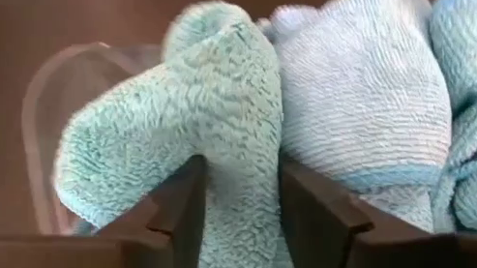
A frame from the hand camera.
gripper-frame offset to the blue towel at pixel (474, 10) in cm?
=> Right by 7.6 cm, up by 5.5 cm, forward by 1.1 cm.
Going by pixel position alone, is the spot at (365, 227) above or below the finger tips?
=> Below.
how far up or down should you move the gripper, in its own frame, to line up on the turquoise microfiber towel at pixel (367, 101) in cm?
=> Up by 2.8 cm.
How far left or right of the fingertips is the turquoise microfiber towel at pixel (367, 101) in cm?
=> Right by 3.8 cm.
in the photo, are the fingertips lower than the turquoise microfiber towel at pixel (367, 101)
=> Yes.
